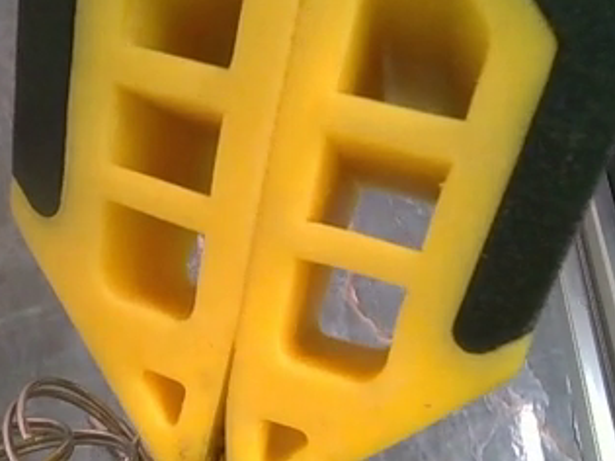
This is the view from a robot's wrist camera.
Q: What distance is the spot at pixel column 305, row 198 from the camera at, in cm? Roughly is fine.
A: 7 cm
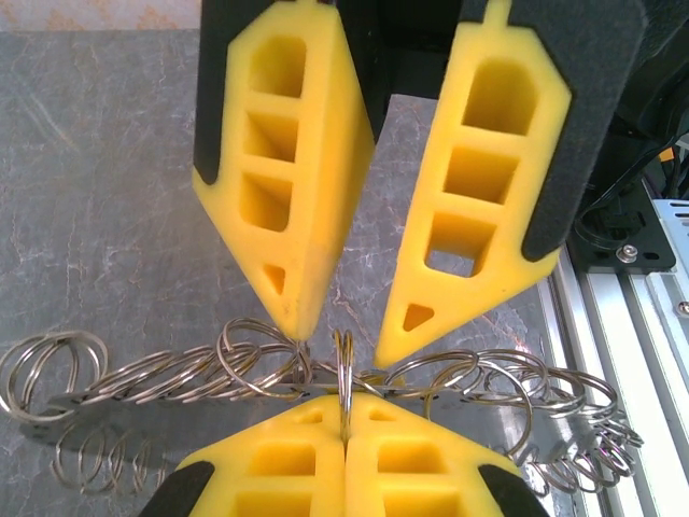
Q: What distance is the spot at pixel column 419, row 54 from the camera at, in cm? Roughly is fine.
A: 11 cm
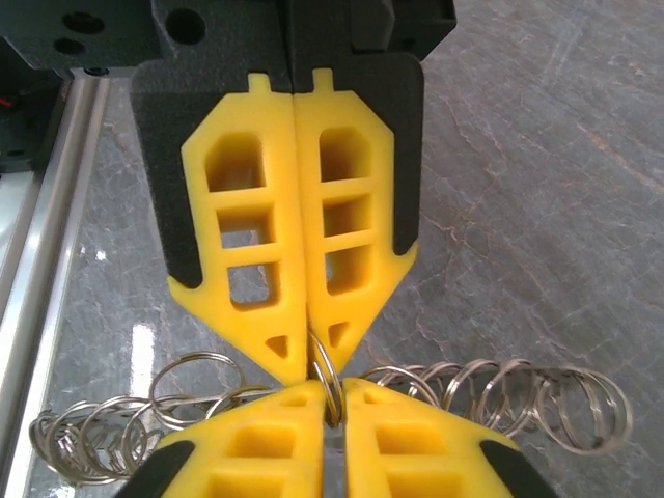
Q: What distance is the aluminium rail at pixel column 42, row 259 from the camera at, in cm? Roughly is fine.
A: 25 cm
